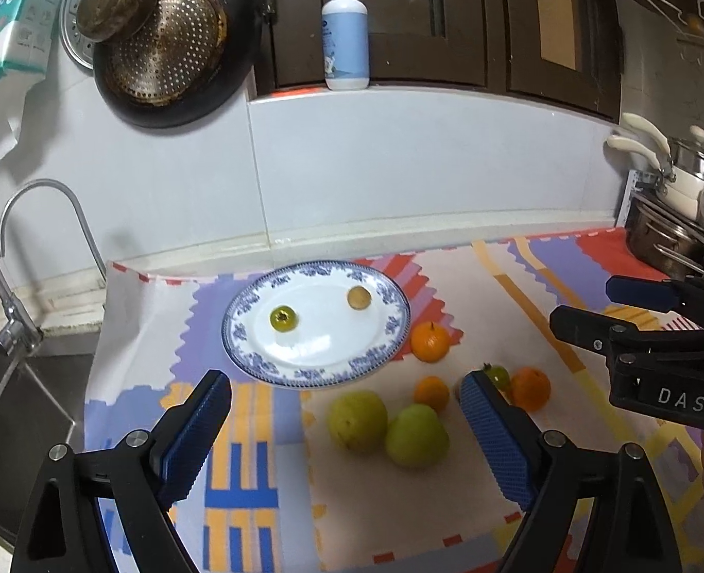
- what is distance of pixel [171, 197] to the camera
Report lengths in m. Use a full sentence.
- The camera is separated from pixel [171, 197] by 0.376 meters.
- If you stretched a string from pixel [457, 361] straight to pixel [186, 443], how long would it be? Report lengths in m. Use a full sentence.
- The distance separating pixel [457, 361] and pixel [186, 443] is roughly 0.284 meters.
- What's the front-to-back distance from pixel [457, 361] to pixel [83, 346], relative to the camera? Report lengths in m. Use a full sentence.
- Depth-wise, pixel [83, 346] exceeds pixel [457, 361] by 0.050 meters.
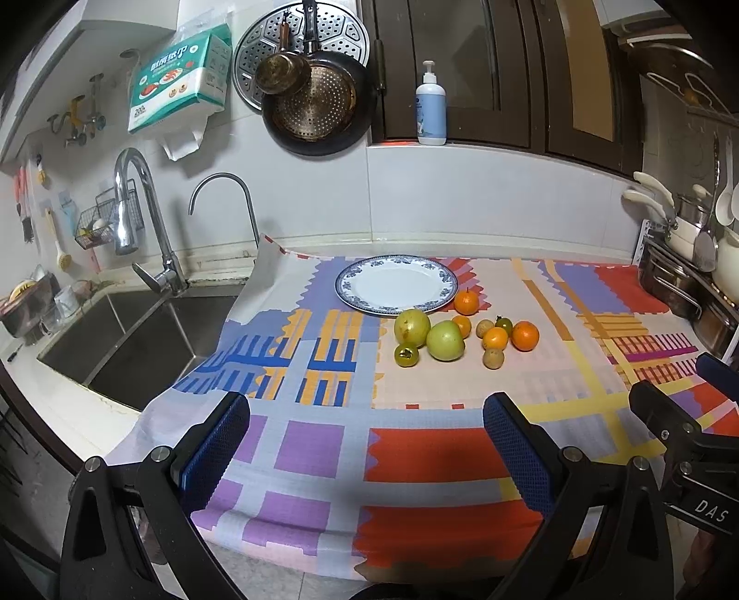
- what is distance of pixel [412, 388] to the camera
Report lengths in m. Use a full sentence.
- The camera is separated from pixel [412, 388] by 0.314 meters.
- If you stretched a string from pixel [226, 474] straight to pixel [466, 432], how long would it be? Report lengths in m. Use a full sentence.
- The distance separating pixel [226, 474] and pixel [466, 432] is roughly 0.246 meters.
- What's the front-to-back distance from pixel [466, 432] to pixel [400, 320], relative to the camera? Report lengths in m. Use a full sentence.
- Depth-wise, pixel [400, 320] exceeds pixel [466, 432] by 0.100 meters.
